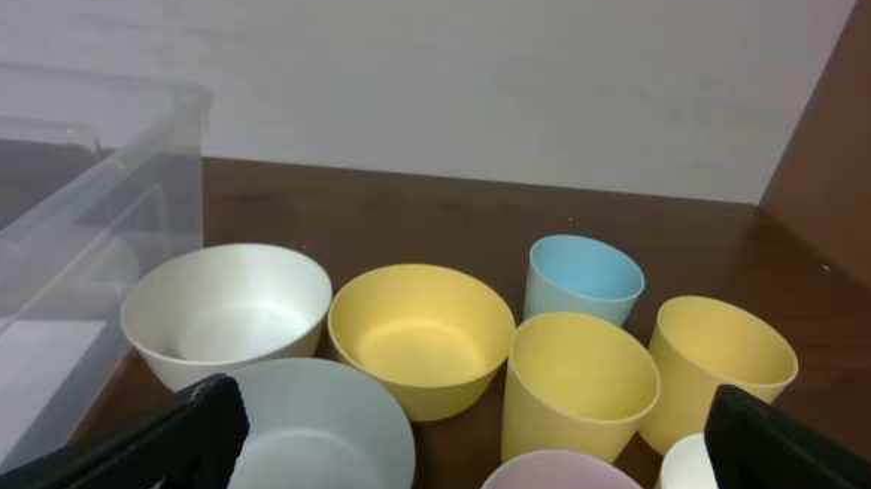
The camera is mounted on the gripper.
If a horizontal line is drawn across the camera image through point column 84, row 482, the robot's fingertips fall above it.
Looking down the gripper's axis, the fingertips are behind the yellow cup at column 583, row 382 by 15.2 cm.
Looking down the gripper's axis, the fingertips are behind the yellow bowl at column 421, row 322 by 23.7 cm.
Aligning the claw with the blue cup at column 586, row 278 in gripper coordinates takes 8.5 cm to the right and 9.8 cm down.
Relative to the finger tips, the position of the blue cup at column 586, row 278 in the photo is higher.
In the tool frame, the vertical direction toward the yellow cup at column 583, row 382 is down.
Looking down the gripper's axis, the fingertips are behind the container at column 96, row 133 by 28.2 cm.
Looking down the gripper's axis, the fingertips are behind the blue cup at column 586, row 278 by 24.0 cm.
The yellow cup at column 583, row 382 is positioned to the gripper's right.
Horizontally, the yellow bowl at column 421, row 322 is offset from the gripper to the left.
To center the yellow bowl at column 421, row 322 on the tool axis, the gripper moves 3.7 cm to the left and 13.5 cm down.
